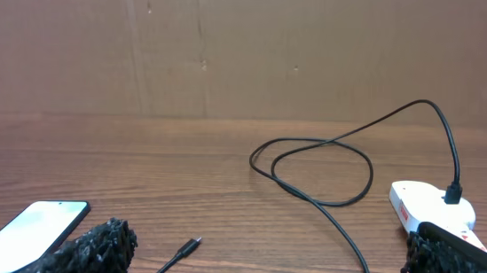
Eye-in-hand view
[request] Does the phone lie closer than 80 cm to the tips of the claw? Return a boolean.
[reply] true
